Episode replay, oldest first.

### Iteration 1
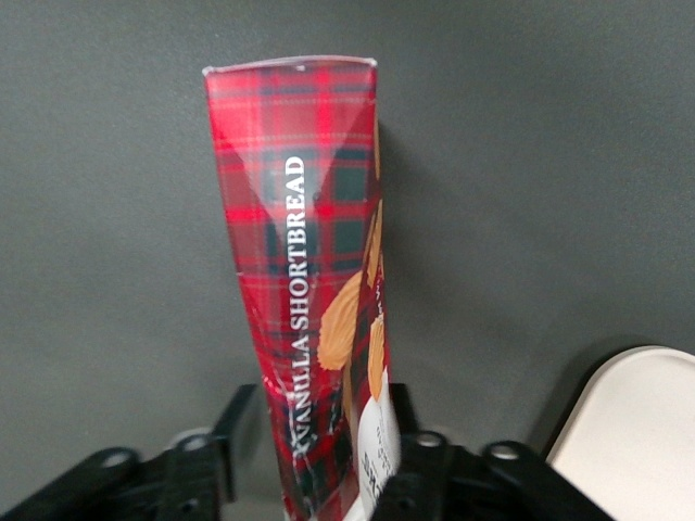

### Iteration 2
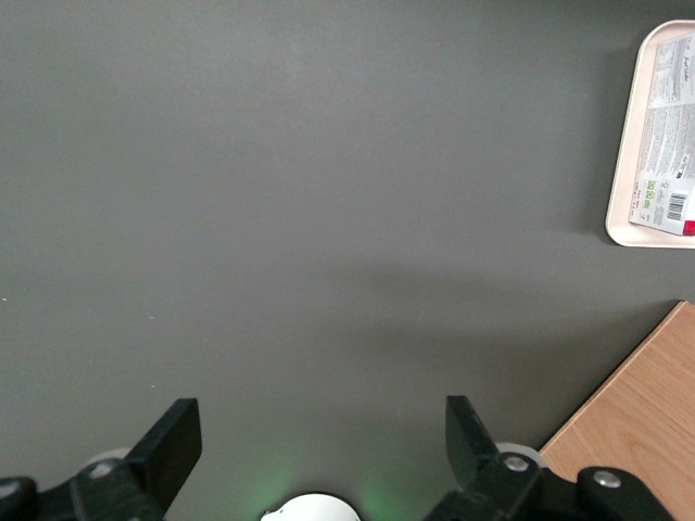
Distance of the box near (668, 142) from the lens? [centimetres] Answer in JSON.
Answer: {"estimate_cm": 49.2}
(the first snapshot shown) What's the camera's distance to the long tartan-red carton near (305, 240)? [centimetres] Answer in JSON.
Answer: {"estimate_cm": 9.6}
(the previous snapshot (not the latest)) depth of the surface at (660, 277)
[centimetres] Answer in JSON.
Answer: {"estimate_cm": 21.0}
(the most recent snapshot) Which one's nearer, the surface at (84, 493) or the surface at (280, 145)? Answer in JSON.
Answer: {"estimate": "surface at (84, 493)"}
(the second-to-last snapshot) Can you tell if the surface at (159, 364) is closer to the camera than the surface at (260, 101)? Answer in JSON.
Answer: {"estimate": false}
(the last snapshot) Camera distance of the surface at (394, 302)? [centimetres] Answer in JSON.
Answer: {"estimate_cm": 59.0}
